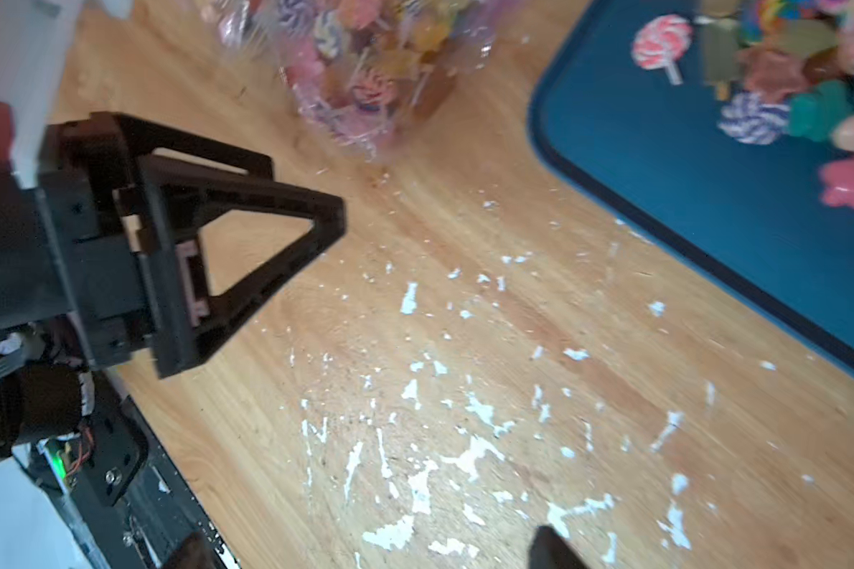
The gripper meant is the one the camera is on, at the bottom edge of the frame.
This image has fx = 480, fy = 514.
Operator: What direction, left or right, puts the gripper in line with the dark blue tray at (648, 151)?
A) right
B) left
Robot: A)
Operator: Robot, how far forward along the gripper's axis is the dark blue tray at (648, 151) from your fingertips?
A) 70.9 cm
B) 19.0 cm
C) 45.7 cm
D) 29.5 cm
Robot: B)
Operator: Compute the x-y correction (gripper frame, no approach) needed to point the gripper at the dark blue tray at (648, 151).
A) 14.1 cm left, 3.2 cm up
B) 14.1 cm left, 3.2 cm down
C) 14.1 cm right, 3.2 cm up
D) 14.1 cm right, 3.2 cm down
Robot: C)
